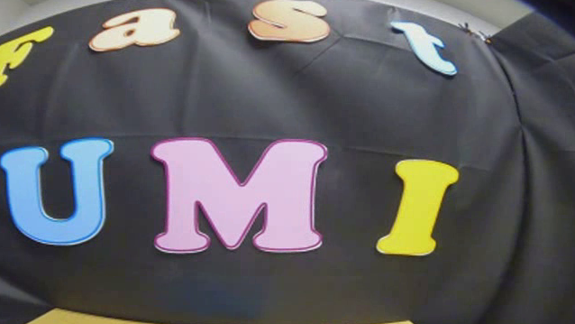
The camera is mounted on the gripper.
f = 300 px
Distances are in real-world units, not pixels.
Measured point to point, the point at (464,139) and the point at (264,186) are 53 cm apart.
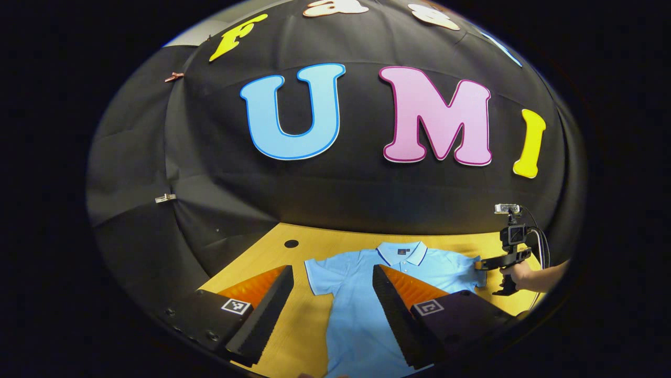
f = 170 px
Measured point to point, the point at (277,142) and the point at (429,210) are 53 cm apart.
